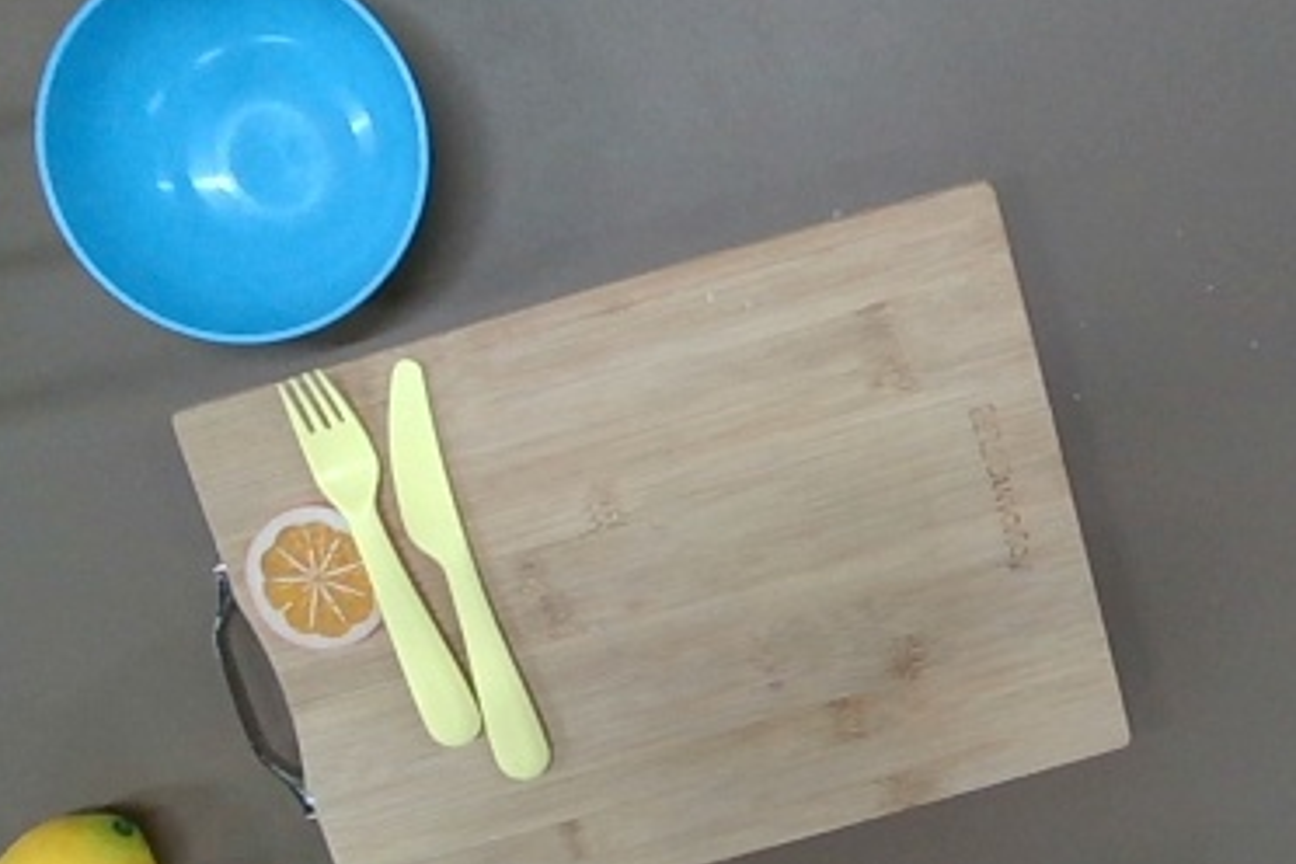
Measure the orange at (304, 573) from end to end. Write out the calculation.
Actual span ≈ 5.6 cm
Edges: (276, 517), (340, 645)
Apparent span = √((340 - 276)² + (645 - 517)²) = 143 px
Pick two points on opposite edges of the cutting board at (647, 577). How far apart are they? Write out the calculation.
Actual span ≈ 32.1 cm
Edges: (281, 681), (1062, 461)
Apparent span = √((1062 - 281)² + (681 - 461)²) = 811 px
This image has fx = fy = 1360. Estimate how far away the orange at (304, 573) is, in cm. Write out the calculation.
Depth = focal length × actual span / apparent span = 1360 × 5.6 / 143 = 53.3 cm
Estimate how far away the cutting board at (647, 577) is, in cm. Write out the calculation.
Depth = focal length × actual span / apparent span = 1360 × 32.1 / 811 = 53.8 cm
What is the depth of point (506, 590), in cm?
53.2
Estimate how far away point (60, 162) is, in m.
0.47
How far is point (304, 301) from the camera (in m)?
0.49
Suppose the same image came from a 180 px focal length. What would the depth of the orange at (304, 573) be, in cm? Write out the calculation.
Depth = focal length × actual span / apparent span = 180 × 5.6 / 143 = 7.0 cm
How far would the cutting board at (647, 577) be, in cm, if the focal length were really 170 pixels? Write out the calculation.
Depth = focal length × actual span / apparent span = 170 × 32.1 / 811 = 6.7 cm
